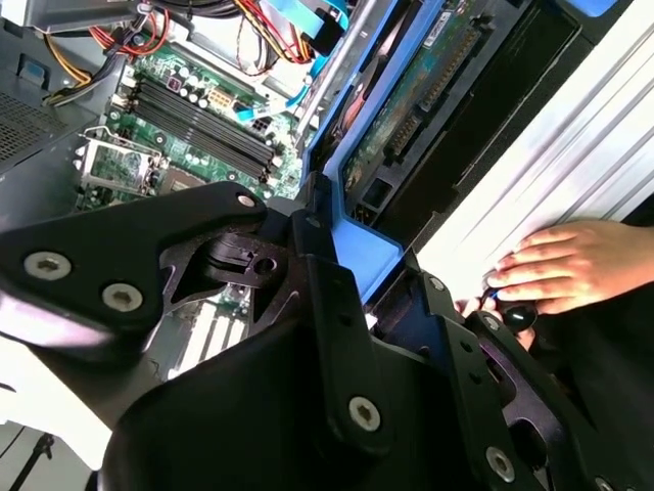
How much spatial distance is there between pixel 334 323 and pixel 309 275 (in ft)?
0.05

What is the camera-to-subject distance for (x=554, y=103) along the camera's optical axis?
0.38m

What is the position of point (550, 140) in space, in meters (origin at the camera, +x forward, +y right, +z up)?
(0.399, 0.223, 0.102)

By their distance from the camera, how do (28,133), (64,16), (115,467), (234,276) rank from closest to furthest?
(115,467) → (234,276) → (64,16) → (28,133)

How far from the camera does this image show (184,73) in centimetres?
34.1

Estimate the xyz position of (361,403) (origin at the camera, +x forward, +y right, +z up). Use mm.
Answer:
(67, 6, -27)

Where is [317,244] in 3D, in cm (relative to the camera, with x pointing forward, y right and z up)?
(10.7, -0.2, 0.0)

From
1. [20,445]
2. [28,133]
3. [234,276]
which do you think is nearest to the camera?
[234,276]

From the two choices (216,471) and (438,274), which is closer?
(216,471)

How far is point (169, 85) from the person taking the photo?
347 millimetres

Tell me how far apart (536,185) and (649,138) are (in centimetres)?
11.0

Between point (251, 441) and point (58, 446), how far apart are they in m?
1.58

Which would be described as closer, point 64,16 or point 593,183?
point 64,16

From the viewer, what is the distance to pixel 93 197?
0.40 metres

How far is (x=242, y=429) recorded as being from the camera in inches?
2.41

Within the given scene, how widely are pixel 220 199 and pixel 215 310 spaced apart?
1.326 ft

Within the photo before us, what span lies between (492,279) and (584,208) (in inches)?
4.87

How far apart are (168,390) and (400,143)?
10.1 centimetres

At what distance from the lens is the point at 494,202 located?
1.425 ft

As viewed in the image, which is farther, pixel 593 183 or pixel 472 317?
pixel 593 183

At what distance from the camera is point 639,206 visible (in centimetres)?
44.2

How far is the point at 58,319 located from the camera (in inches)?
2.36

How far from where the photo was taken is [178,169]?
0.39m
